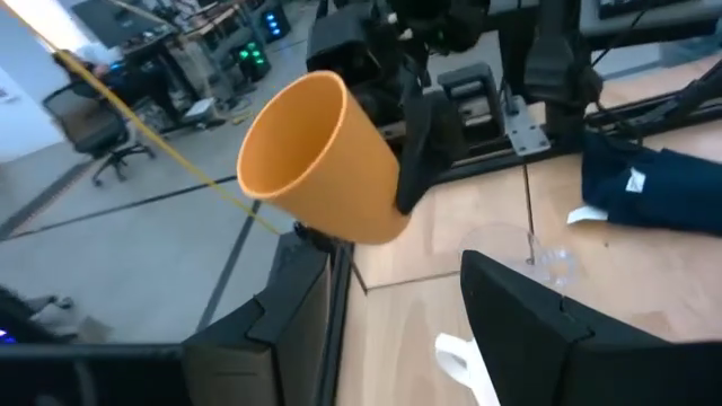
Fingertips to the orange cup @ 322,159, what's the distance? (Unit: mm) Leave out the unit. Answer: 73
